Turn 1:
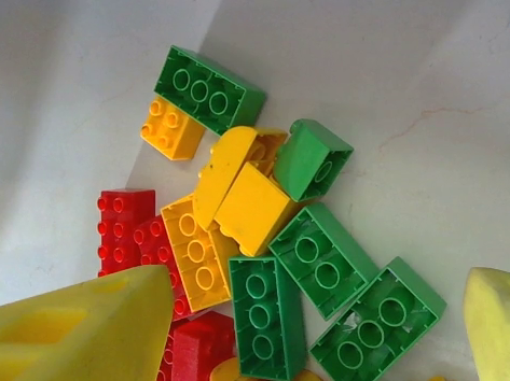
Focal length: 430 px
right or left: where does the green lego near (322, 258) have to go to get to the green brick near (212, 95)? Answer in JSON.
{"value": "left"}
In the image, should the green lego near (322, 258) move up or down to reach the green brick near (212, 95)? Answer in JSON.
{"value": "up"}
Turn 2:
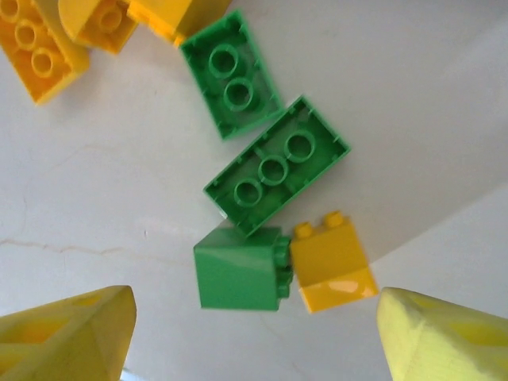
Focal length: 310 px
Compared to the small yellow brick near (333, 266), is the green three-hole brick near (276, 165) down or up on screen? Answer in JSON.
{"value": "up"}
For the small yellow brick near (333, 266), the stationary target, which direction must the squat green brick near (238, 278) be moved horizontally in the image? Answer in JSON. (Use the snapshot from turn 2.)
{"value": "right"}
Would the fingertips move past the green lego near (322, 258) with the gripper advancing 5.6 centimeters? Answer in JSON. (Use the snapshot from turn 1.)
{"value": false}
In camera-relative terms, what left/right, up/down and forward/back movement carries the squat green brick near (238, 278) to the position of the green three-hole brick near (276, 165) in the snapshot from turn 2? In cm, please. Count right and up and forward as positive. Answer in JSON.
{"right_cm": 1.7, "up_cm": 5.1, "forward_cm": 0.2}
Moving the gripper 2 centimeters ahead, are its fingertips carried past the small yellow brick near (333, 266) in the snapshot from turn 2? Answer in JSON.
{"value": false}
